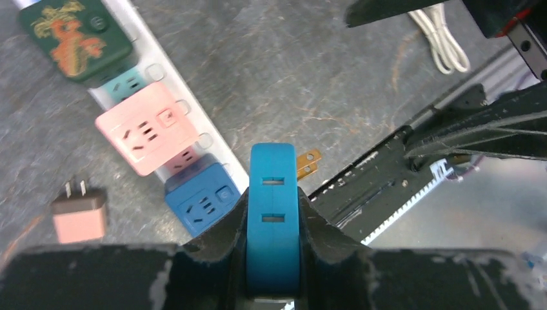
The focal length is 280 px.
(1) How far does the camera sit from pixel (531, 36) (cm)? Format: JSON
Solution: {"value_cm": 15.2}
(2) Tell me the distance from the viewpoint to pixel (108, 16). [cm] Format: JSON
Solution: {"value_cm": 20.8}
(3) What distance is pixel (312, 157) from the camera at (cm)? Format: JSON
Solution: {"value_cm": 39.2}
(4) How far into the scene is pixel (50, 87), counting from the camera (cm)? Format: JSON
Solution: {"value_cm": 27.1}
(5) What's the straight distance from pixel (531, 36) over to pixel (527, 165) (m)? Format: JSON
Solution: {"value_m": 0.598}
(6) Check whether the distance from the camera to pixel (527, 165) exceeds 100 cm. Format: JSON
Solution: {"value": false}
